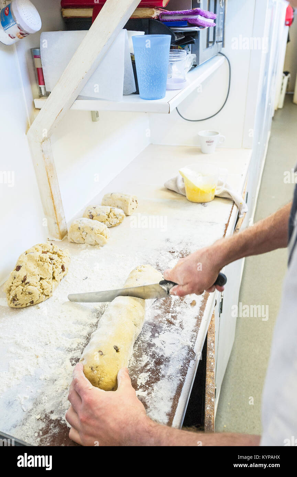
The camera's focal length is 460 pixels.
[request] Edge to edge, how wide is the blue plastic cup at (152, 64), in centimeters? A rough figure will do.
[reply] Approximately 7cm
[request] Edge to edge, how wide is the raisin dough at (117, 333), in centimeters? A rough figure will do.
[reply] Approximately 8cm
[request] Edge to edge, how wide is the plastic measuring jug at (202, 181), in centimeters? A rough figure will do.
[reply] Approximately 12cm
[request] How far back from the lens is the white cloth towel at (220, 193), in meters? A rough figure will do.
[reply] Approximately 1.39m
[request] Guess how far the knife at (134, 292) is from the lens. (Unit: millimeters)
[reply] Approximately 953mm
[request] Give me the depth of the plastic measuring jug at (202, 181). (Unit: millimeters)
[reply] Approximately 1378mm
